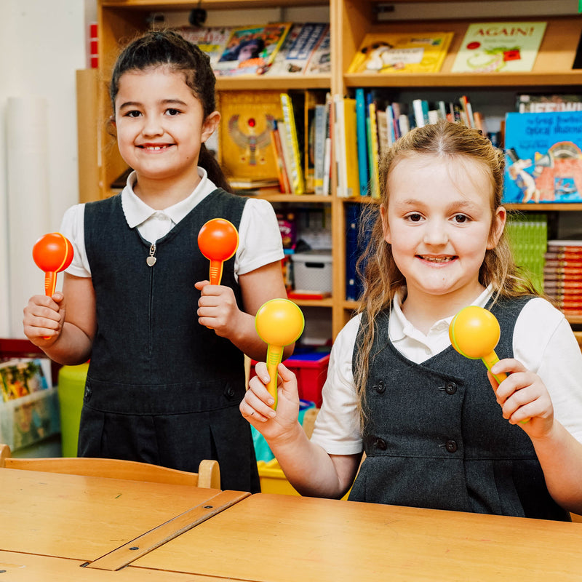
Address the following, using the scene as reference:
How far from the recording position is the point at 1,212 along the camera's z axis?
3.08 metres

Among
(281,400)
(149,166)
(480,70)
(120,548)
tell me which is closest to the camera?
(120,548)

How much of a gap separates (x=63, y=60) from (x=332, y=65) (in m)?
1.14

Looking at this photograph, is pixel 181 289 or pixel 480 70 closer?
pixel 181 289

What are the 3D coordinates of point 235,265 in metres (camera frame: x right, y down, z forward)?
(-0.10, -0.05, 1.50)

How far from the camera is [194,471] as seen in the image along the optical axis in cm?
149

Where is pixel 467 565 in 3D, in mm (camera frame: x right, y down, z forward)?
(188, 292, 845)

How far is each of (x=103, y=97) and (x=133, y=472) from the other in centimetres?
145

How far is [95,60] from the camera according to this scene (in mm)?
3182

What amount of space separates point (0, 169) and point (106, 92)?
97 cm

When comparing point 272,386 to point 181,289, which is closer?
point 272,386

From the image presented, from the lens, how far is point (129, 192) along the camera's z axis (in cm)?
154

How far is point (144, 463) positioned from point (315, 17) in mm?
2333

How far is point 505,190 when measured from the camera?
2684 mm

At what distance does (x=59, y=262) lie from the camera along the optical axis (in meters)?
1.30

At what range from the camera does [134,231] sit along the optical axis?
1518 millimetres

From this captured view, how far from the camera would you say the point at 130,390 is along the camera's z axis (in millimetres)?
1469

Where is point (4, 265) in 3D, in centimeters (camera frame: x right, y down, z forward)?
(-112, -10, 310)

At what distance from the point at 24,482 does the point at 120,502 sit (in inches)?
7.4

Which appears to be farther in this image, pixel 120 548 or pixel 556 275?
pixel 556 275

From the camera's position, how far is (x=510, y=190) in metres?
2.72

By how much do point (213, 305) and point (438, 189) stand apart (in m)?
0.40

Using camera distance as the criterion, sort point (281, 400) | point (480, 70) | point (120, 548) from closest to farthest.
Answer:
1. point (120, 548)
2. point (281, 400)
3. point (480, 70)
